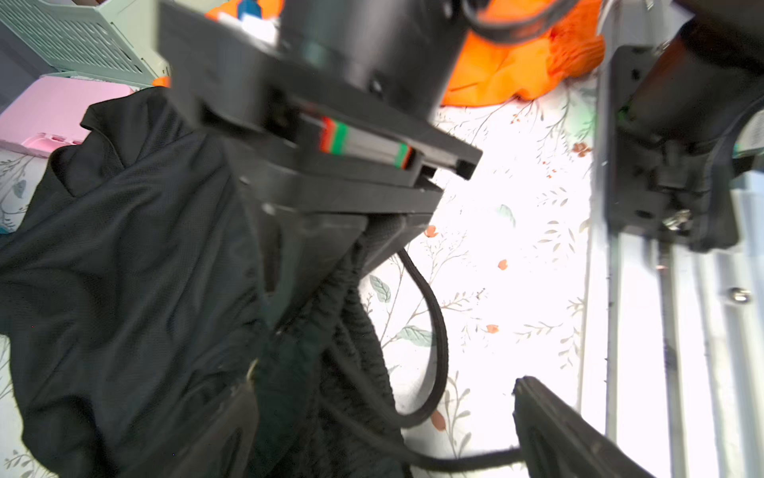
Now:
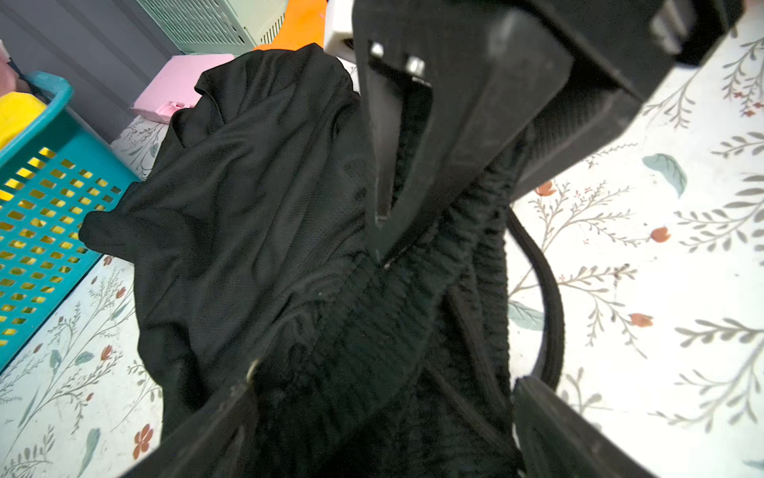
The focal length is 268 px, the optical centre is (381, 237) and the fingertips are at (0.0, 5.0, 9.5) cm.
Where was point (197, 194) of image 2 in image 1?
[92, 247]
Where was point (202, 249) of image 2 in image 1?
[103, 310]
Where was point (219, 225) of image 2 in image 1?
[124, 281]
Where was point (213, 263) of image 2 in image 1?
[119, 325]
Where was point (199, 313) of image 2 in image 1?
[106, 383]
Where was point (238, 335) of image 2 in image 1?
[153, 401]
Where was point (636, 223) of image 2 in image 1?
[489, 257]
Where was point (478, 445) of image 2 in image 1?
[373, 452]
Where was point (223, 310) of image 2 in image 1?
[133, 377]
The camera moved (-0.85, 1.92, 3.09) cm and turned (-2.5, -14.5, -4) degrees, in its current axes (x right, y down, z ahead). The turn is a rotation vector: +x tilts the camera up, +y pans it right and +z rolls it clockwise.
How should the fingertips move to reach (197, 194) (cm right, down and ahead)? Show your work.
In image 1: (92, 247)
Lens distortion: small, but non-square pixels can throw off triangulation
Depth ≈ 25.0 cm
Right of the camera ≈ -17.2 cm
Down from the camera ≈ -3.8 cm
From the fingertips = (right, down, depth) − fingertips = (-17.2, -3.8, 25.0) − (0.0, 5.0, 9.5) = (-17.2, -8.8, 15.5) cm
Between the fingers? no
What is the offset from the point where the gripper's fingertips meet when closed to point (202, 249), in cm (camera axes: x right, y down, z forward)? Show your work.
In image 1: (103, 310)
Lens distortion: small, but non-square pixels can throw off triangulation
Depth ≈ 21.1 cm
Right of the camera = (x − centre x) × depth ÷ focal length = (202 − 381) × 21.1 ÷ 268 = -14.1 cm
Down from the camera = (y − centre y) × depth ÷ focal length = (249 − 237) × 21.1 ÷ 268 = 0.9 cm
From the fingertips = (right, down, depth) − fingertips = (-14.1, 0.9, 21.1) − (0.0, 5.0, 9.5) = (-14.1, -4.1, 11.6) cm
Between the fingers? no
